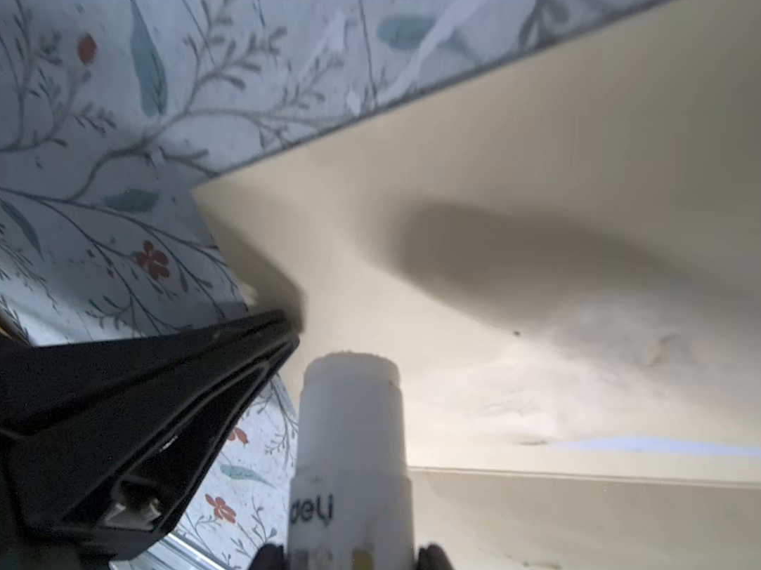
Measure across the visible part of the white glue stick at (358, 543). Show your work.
Actual span ≈ 2.3 cm
Edge pixels: (287, 543), (413, 543)
Apparent span = 413 − 287 = 126 px
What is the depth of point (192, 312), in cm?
18.1
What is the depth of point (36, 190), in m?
0.187
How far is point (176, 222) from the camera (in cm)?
16.2
